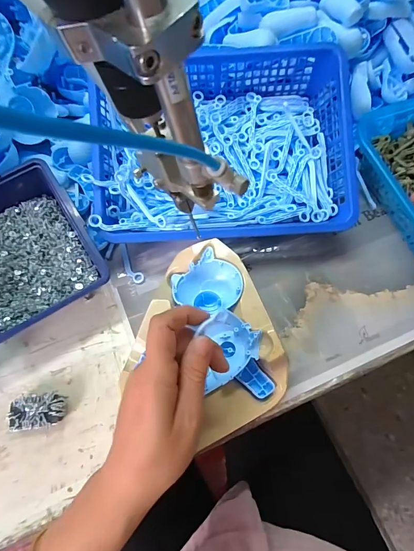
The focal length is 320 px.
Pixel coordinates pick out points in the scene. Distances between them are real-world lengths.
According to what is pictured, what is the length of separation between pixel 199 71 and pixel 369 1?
0.221 meters

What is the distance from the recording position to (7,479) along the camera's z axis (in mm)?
310

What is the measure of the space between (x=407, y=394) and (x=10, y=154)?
3.837 feet

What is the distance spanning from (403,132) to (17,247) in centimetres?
50.4

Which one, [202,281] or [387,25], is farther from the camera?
[387,25]

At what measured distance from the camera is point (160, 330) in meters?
0.217

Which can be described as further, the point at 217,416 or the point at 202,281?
the point at 202,281

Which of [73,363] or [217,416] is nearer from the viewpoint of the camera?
[217,416]

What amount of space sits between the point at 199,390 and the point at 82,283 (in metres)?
0.205

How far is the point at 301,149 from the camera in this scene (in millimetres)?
386

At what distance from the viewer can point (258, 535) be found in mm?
326

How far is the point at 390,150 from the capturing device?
425 mm

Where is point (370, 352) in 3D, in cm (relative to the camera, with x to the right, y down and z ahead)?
(18.0, 8.5, 34.9)

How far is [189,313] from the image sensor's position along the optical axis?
0.762ft

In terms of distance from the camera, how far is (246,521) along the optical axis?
1.102ft

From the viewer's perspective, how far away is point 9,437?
0.323 meters

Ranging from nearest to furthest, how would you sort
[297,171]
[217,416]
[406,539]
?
1. [217,416]
2. [297,171]
3. [406,539]

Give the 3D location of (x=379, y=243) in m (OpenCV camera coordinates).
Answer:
(0.214, -0.040, 0.395)

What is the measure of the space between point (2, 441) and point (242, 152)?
413mm

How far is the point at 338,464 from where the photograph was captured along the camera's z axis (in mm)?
426

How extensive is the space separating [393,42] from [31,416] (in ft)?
2.019

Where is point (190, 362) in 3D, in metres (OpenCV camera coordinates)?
(-0.012, 0.062, 0.225)

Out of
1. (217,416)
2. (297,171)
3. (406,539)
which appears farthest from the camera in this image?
(406,539)
